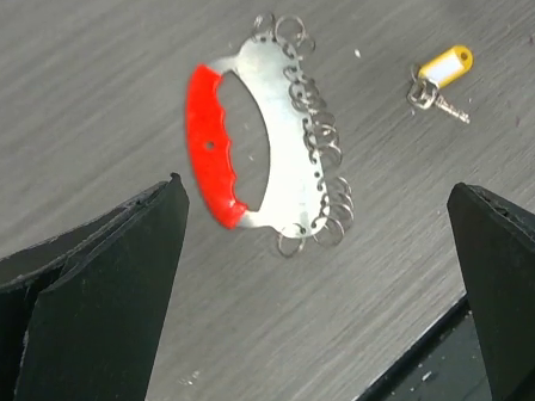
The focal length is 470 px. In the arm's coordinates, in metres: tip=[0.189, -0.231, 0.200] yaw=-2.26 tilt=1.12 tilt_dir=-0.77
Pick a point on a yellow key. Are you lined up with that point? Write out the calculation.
Yellow key: pixel (454, 63)
Going straight down, the gripper lands at: (279, 224)
Offset right in the image ~ 0.133 m
Offset up in the image ~ 0.124 m
Image right, in the arm's axes = (cos(yaw), sin(yaw)) = (cos(-2.26), sin(-2.26)) = (-0.636, -0.772)
Image up, in the arm's axes = (-sin(yaw), cos(yaw)) = (0.772, -0.636)
Move = offset right * image right + offset up * image up = 0.133 * (-0.636, -0.772) + 0.124 * (0.772, -0.636) = (0.011, -0.182) m
Target = tip + move = (0.189, -0.231) + (0.011, -0.182) = (0.200, -0.413) m
Distance to move = sqrt(0.011**2 + (-0.182)**2) = 0.182 m
Lined up (within 0.02 m)? 0.182 >= 0.02, so no
